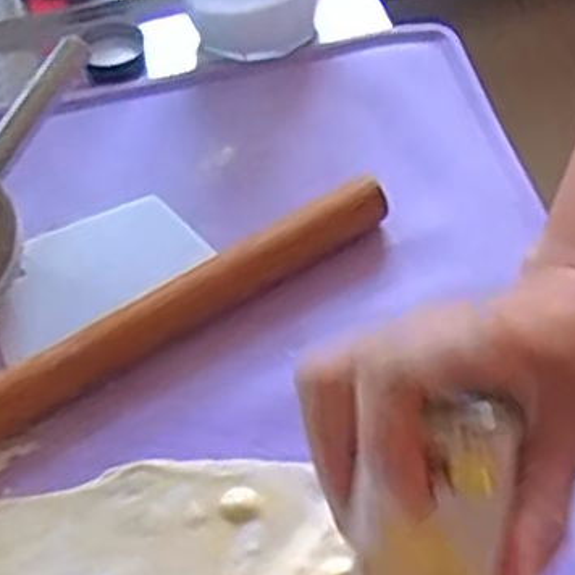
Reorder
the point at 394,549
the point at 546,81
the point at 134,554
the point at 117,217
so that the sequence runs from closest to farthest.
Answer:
the point at 394,549 → the point at 134,554 → the point at 117,217 → the point at 546,81

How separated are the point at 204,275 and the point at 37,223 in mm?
108

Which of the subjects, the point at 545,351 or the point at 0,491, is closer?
the point at 545,351

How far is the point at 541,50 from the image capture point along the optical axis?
1.873 metres

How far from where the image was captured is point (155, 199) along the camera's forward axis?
613mm

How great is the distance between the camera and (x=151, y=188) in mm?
615

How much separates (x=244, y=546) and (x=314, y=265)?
0.154 meters

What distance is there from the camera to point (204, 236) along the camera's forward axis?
604mm

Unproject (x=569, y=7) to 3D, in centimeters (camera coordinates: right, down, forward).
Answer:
(48.9, -48.6, 189.8)

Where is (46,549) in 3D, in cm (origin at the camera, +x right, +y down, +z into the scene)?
(-10.4, 11.3, 48.3)

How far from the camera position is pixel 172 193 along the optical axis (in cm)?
61.1

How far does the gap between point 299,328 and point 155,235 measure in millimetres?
116

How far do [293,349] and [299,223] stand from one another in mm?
66

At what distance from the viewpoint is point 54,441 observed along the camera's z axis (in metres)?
0.518

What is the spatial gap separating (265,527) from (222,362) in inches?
3.66

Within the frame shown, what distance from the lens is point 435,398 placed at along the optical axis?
1.022 feet

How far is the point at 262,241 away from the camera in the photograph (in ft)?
1.827

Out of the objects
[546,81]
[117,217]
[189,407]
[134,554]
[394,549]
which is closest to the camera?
[394,549]

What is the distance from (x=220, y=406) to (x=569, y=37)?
60.53 inches

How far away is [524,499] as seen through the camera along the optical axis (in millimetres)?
320

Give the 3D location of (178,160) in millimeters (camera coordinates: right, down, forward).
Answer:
(-62, -72, 625)

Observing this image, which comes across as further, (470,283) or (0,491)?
(470,283)
